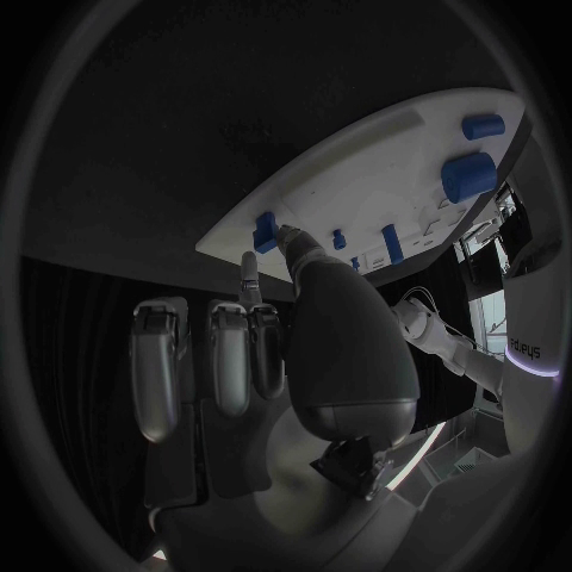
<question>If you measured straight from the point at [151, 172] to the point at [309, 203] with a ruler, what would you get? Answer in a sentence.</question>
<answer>The estimated distance from the point at [309, 203] to the point at [151, 172] is 116 mm.</answer>
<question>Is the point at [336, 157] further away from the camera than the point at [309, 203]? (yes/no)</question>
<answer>No.</answer>
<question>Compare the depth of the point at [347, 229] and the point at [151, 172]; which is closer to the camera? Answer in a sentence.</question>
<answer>Between the point at [347, 229] and the point at [151, 172], the one that comes first in depth is the point at [151, 172].</answer>
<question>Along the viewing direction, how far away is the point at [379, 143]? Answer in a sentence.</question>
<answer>The point at [379, 143] is at a depth of 72 mm.</answer>
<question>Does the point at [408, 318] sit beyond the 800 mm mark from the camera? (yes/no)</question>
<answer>No.</answer>
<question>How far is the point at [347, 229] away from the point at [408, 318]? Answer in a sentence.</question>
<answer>The point at [408, 318] lies at a distance from the point at [347, 229] of about 387 mm.</answer>
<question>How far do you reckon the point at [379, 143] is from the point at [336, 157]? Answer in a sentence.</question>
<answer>In the real scene, the point at [379, 143] and the point at [336, 157] are separated by 29 mm, point to point.</answer>
